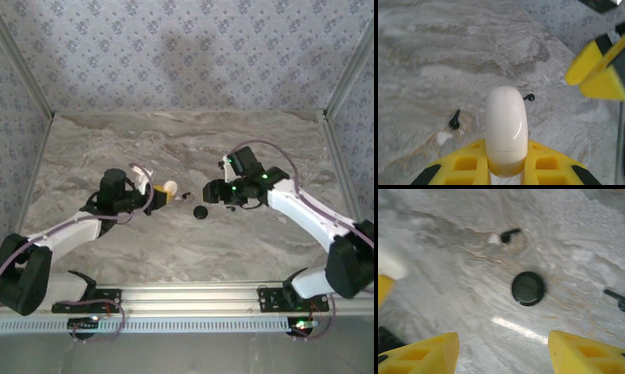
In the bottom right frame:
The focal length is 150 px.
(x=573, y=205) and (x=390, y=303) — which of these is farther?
(x=390, y=303)

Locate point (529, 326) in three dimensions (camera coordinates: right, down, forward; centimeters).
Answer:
(4.1, 6.9, 22.6)

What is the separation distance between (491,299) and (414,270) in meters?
0.231

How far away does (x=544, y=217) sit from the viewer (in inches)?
8.14

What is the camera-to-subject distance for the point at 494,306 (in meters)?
0.255

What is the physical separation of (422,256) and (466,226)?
0.474 feet

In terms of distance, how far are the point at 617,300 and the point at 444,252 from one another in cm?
29.8

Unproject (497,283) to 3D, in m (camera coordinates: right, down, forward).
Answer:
(-0.008, 0.003, 0.251)

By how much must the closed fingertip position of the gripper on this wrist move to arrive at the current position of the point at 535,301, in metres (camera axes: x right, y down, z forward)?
(0.044, -0.009, 0.109)

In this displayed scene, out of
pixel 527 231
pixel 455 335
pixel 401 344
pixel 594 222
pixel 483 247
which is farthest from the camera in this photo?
pixel 401 344

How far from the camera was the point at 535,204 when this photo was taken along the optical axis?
0.695 ft

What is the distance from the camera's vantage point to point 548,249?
20.6 cm

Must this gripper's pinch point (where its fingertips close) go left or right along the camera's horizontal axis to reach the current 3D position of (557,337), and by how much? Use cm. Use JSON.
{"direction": "right", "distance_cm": 2.8}

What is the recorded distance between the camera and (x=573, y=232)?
19.0 cm

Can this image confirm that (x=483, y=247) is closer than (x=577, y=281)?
No

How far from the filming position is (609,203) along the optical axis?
170mm

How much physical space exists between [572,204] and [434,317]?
0.335m

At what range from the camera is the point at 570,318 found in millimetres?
198

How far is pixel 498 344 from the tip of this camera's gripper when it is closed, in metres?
0.179

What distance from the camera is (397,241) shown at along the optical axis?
397mm

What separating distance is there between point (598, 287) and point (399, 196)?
48.4 cm

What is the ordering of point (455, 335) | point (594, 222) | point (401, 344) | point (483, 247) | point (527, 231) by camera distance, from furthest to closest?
point (401, 344) > point (483, 247) > point (527, 231) > point (594, 222) > point (455, 335)

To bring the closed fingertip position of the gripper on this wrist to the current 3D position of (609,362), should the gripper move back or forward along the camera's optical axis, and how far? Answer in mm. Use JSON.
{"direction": "back", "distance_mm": 36}

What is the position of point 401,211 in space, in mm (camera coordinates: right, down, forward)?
(-254, -177, 378)

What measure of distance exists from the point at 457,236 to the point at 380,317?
0.400m

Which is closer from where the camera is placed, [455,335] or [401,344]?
[455,335]

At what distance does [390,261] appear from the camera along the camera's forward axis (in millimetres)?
123
